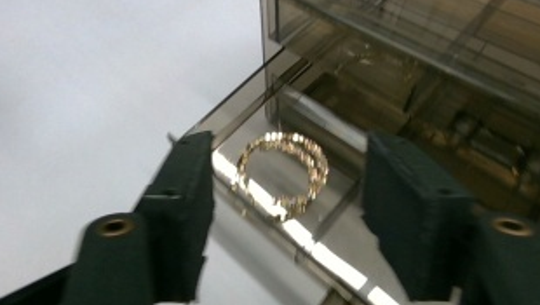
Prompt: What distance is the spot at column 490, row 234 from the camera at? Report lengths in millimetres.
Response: Roughly 66mm.

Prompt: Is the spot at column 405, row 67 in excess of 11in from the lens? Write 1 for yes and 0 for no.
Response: 0

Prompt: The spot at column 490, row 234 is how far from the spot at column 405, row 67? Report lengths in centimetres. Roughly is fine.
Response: approx 9cm

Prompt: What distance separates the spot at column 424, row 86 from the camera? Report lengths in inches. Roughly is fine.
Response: About 6in.

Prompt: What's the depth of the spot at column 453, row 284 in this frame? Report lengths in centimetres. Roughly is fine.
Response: Looks like 8cm.

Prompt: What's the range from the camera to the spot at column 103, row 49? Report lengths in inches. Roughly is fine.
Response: It's 12in away.

